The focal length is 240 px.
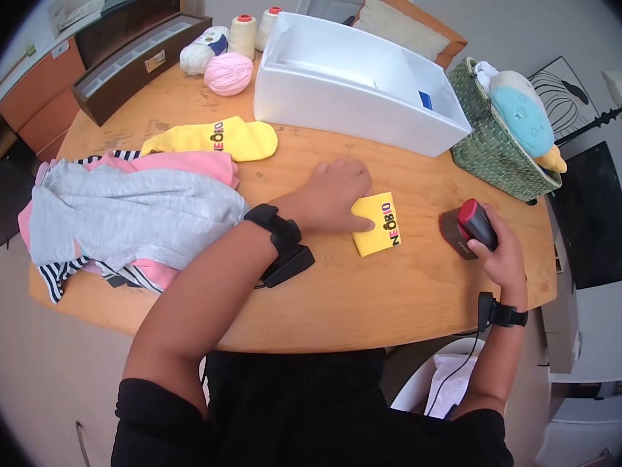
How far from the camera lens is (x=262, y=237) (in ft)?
0.806

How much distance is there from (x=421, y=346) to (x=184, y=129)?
1.009m

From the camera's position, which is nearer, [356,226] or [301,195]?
[301,195]

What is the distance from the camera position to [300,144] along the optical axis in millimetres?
369

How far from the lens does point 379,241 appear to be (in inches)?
13.68

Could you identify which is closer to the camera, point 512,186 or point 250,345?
point 250,345

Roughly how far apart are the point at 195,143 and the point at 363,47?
0.386 meters

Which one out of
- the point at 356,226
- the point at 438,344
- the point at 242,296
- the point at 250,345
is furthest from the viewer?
the point at 438,344

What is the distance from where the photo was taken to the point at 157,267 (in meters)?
0.215

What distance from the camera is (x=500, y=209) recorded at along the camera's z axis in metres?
0.498

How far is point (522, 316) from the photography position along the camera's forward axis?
25.4 centimetres

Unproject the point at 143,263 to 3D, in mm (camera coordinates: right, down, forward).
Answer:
(-184, 32, 214)

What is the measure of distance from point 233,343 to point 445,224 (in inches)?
16.47

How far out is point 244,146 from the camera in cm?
33.3

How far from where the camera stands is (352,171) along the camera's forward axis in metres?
0.335

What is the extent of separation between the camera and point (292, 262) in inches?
11.50

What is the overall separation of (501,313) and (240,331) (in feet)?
1.332

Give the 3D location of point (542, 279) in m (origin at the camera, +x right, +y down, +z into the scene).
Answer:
(0.771, 0.153, 0.504)

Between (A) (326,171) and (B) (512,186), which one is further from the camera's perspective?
(B) (512,186)

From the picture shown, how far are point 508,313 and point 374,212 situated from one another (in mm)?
285

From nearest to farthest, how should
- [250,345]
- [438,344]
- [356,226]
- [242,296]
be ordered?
[242,296]
[250,345]
[356,226]
[438,344]

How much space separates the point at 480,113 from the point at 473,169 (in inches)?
5.39

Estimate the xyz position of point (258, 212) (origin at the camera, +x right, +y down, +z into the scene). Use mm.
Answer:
(-58, -23, 261)
